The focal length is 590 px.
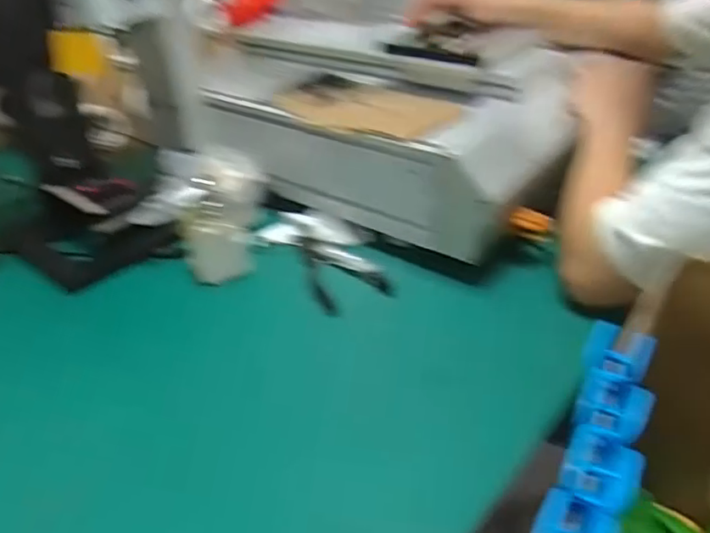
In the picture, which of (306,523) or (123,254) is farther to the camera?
(123,254)

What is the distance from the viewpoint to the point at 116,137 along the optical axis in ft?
3.081

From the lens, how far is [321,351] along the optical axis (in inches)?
24.98

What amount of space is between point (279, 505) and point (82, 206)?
1.321 feet

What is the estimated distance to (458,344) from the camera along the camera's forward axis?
614mm

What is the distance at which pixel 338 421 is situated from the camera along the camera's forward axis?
616 millimetres

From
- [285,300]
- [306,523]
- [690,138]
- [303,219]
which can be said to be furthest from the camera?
[303,219]

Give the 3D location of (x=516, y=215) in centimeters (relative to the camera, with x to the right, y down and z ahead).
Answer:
(17.6, -5.6, 64.3)

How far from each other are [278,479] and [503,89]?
49.3cm

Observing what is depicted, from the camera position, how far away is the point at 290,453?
60.5 cm

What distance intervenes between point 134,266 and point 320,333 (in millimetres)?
246

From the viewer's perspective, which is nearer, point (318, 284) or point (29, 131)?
point (318, 284)

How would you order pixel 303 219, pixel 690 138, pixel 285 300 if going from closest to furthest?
pixel 690 138 → pixel 285 300 → pixel 303 219

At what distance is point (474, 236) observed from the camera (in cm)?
60.3

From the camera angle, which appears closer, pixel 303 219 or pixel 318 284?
pixel 318 284

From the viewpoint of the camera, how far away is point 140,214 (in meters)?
0.657

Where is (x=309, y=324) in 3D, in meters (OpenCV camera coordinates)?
(-0.050, 0.064, 0.644)

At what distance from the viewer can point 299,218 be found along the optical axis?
2.420ft

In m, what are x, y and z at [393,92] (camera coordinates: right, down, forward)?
(0.047, -0.215, 0.728)

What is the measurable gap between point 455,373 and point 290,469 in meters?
0.196

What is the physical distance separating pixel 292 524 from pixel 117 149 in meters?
0.642

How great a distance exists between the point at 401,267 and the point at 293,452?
232mm

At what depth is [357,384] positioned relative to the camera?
2.054ft
